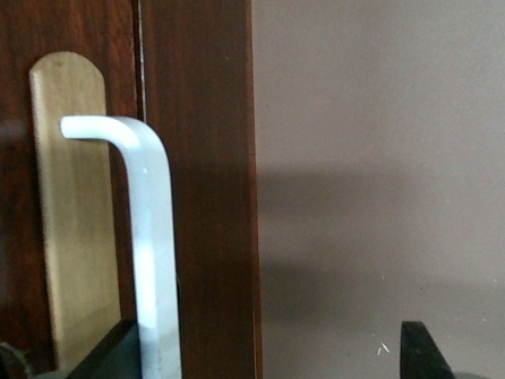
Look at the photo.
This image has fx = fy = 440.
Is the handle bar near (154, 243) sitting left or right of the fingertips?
left
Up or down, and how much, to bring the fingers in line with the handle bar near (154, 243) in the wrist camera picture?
up 2 inches
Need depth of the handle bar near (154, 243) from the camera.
~5 inches
